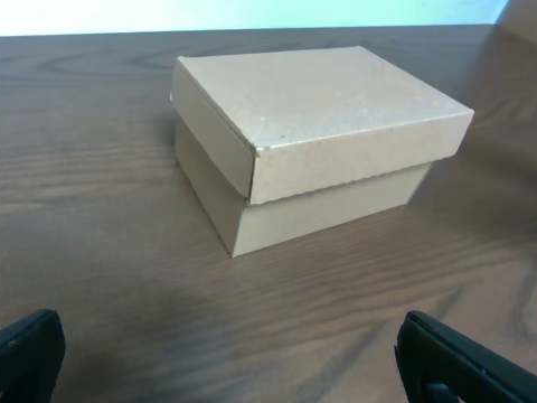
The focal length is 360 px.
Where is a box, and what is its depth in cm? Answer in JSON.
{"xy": [316, 130], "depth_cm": 22.7}
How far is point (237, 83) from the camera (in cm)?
26.1
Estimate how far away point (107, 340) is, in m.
0.223
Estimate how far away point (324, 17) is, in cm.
68.8
